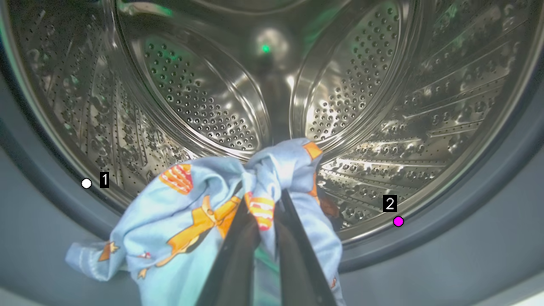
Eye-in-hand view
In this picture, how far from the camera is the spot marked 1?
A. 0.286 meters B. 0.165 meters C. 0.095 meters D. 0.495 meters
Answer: B. 0.165 meters
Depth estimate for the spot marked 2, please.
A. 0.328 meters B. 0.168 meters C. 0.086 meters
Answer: B. 0.168 meters
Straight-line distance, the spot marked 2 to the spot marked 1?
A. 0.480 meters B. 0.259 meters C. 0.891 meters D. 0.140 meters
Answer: B. 0.259 meters
